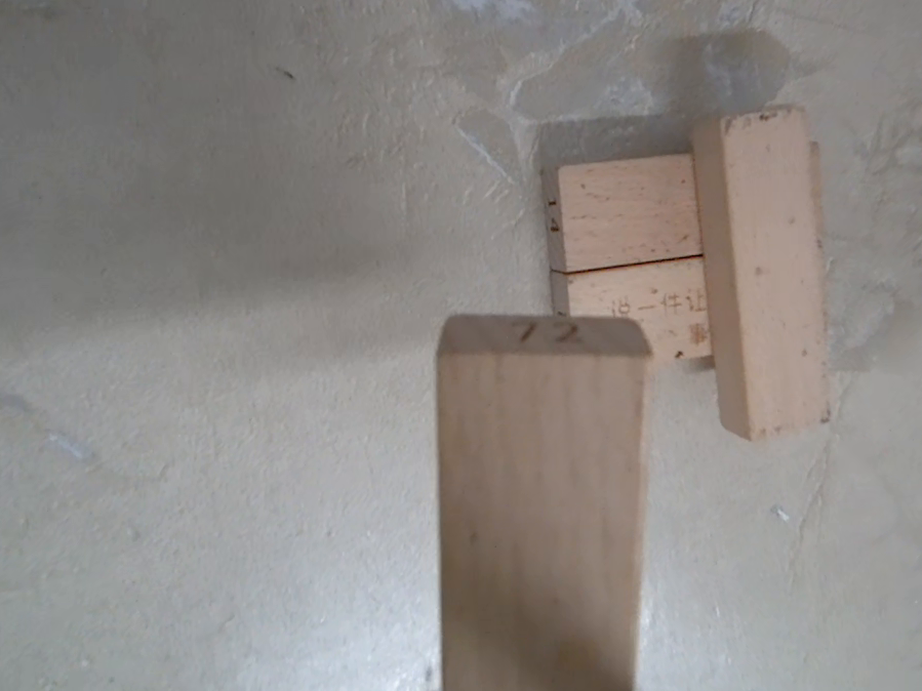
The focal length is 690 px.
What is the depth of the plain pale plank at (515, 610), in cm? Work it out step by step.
Physical size: about 2.3 cm
Edges: (441, 610), (638, 611)
Apparent size = sqrt((638 - 441)^2 + (611 - 610)^2) = 197 px
Depth = focal length * physical size / apparent size = 690 * 2.3 / 197 = 8.1 cm
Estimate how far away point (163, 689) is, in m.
0.16
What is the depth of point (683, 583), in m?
0.20
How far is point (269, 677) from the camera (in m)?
0.17
